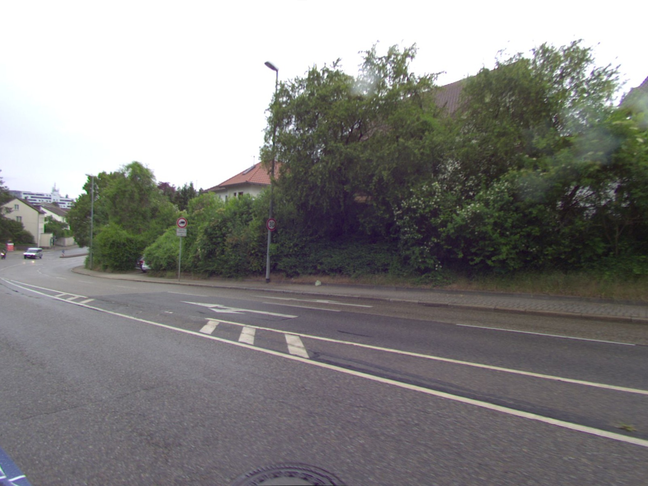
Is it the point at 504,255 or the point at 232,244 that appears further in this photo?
the point at 232,244

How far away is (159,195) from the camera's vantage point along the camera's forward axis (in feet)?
156

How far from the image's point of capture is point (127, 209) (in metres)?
39.1

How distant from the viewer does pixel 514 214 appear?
12.7m

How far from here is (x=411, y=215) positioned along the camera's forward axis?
14.6 m

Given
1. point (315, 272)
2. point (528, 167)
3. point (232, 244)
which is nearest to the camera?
point (528, 167)

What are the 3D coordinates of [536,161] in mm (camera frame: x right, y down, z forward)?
(6320, -2373, 12386)

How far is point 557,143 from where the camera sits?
1249 cm

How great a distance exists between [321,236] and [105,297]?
902 centimetres

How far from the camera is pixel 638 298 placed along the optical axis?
11.0 meters

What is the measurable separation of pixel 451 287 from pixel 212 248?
1366cm

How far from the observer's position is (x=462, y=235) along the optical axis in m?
13.9

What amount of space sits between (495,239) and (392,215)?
4.00 metres

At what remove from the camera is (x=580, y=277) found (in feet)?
39.9

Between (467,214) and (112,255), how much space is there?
32.5 meters

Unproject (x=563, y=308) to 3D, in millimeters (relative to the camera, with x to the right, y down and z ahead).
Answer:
(6237, 1673, 10899)

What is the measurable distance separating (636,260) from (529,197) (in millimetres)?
3150

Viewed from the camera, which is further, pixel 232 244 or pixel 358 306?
pixel 232 244

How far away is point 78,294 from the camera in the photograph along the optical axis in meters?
15.4

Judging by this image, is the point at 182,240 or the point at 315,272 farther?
the point at 182,240

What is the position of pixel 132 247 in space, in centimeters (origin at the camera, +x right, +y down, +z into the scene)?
(-1752, 42, 3615)

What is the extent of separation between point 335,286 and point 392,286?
265 centimetres

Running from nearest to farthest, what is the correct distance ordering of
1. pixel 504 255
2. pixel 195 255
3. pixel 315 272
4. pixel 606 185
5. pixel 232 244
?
pixel 606 185, pixel 504 255, pixel 315 272, pixel 232 244, pixel 195 255
